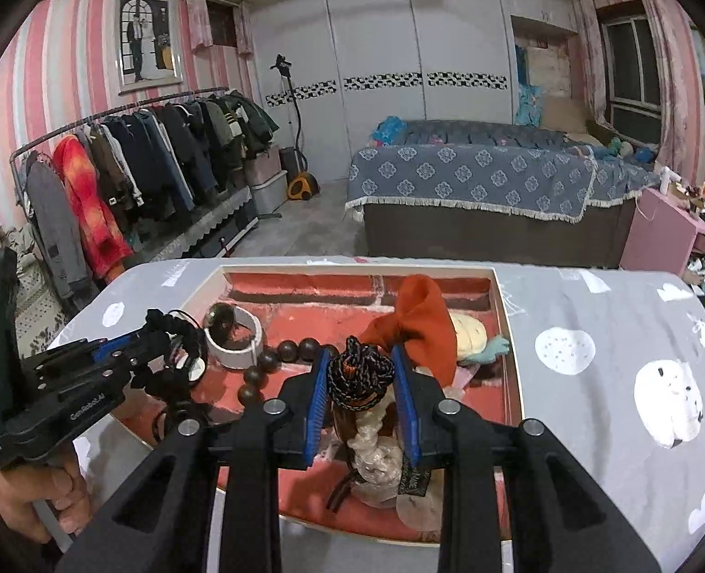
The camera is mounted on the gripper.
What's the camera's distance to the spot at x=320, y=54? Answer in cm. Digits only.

239.5

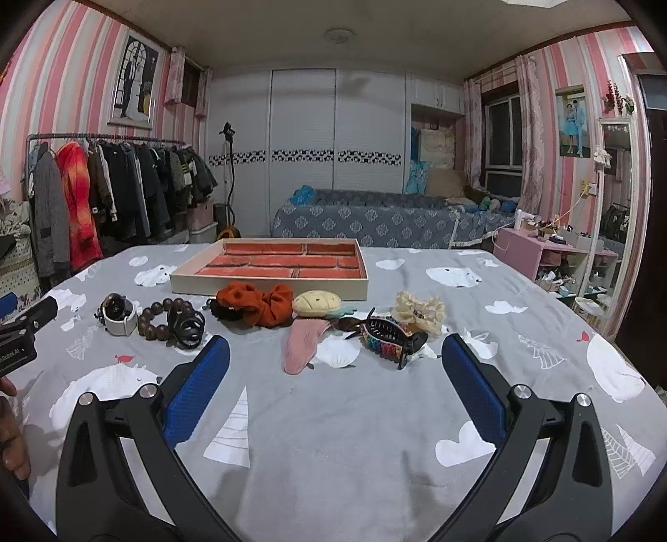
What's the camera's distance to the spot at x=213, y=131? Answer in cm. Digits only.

313.6

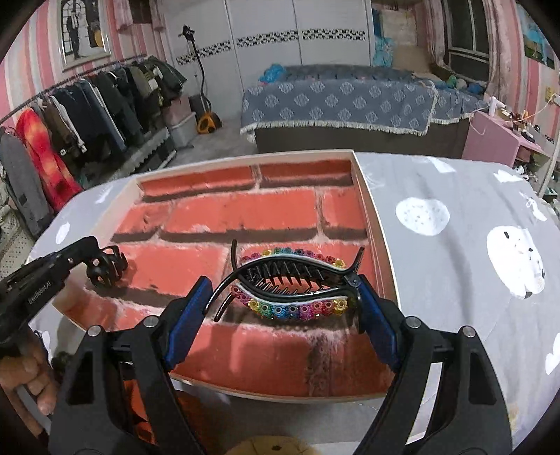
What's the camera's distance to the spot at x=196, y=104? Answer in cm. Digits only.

258.0

